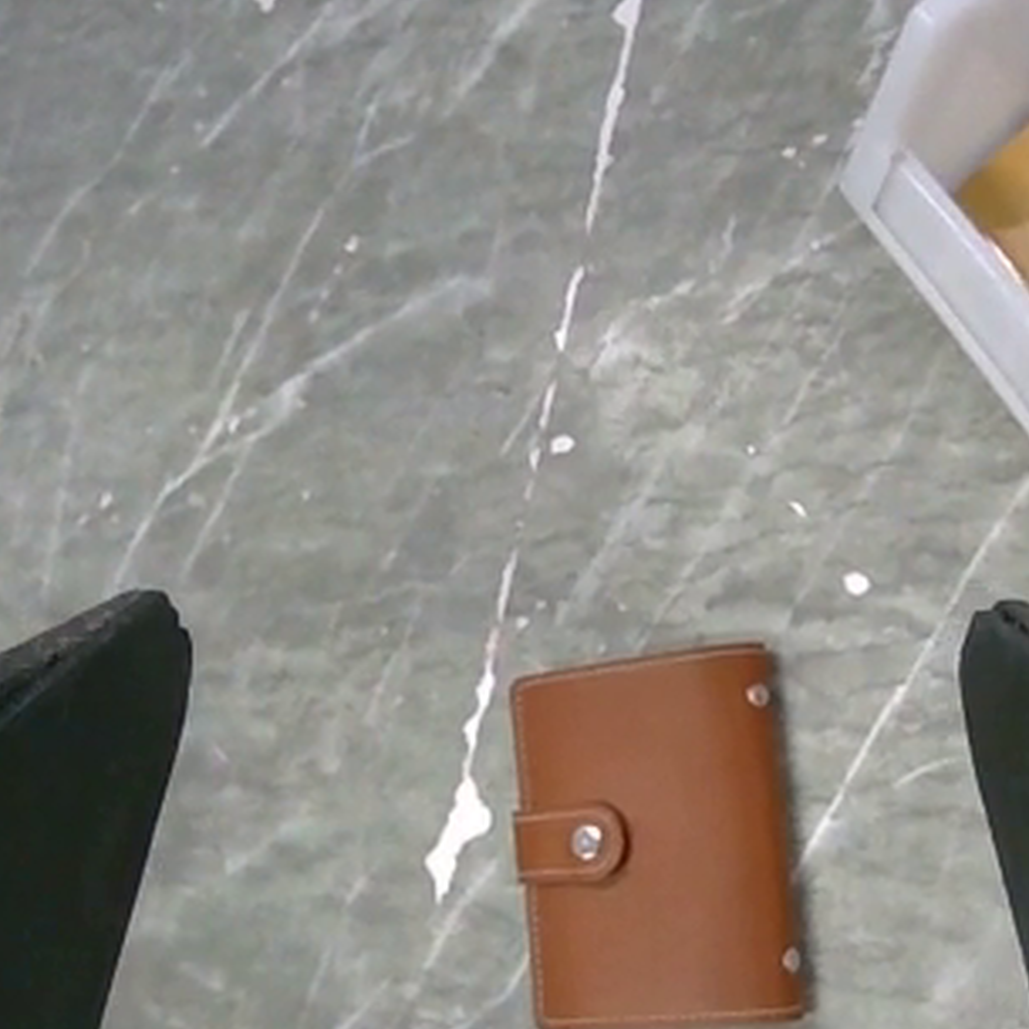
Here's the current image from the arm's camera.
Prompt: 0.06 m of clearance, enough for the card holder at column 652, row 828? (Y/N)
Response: N

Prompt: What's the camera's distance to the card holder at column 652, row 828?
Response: 38.0 cm

